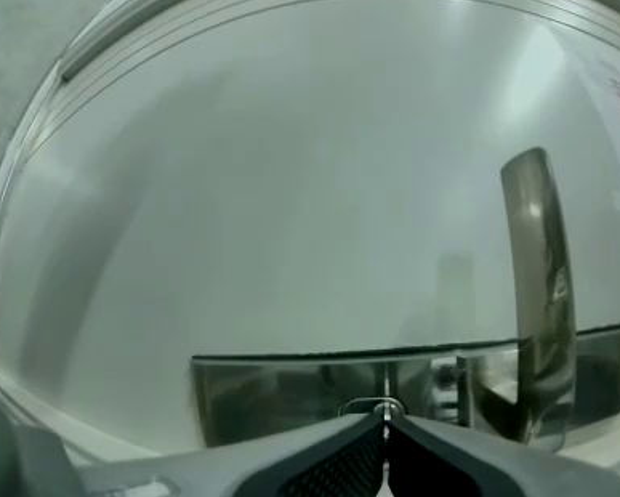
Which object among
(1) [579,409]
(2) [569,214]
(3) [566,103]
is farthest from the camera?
(3) [566,103]

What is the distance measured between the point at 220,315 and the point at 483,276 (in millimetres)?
176

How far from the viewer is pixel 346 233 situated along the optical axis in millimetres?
155

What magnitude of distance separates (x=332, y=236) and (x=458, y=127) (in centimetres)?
12.7

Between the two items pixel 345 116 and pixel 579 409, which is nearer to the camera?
pixel 579 409

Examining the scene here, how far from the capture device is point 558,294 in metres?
0.055

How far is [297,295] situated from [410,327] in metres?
0.074

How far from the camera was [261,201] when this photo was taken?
181 mm

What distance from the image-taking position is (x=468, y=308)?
11.9 centimetres

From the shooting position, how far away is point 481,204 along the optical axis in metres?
0.133

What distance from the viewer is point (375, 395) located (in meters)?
0.117

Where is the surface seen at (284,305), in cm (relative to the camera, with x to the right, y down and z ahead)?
(-1.7, 3.6, 15.5)

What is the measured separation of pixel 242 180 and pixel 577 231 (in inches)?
9.96

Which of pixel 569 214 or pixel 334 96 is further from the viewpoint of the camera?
pixel 334 96

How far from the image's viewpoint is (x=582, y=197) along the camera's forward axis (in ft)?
0.356

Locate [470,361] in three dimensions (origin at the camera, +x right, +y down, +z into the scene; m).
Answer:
(0.087, 0.063, 0.104)

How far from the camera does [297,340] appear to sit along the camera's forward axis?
0.479 feet

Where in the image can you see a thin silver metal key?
(386, 422)
